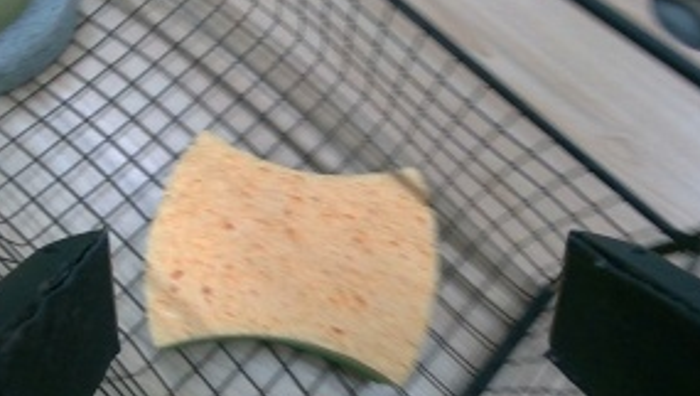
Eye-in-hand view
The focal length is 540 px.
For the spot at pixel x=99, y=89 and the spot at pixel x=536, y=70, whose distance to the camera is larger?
The spot at pixel x=536, y=70
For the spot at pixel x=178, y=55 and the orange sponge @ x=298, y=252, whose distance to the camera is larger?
The spot at pixel x=178, y=55
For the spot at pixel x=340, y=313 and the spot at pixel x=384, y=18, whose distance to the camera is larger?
The spot at pixel x=384, y=18
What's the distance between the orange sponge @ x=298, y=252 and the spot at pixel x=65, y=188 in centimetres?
Approx. 9.9 cm
